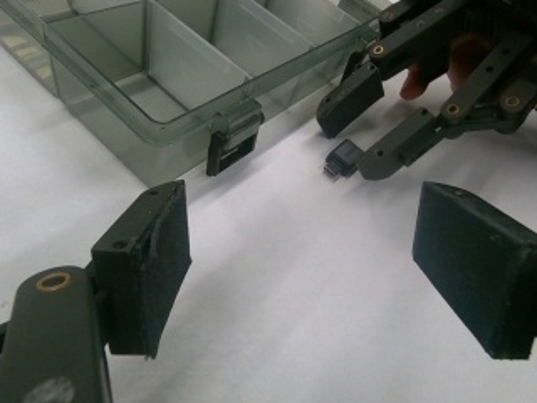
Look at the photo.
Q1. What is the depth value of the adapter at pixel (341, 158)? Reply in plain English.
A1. Roughly 189 millimeters.

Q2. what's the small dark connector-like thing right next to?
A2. the tip of a gripper finger

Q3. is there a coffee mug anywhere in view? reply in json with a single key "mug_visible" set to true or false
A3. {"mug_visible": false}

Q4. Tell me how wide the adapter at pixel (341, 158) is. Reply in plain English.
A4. I'd put it at 17 millimeters.

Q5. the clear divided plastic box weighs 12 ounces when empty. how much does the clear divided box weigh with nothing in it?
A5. it weighs 12 ounces when empty.

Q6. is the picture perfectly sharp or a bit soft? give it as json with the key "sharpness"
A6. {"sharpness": "a bit soft"}

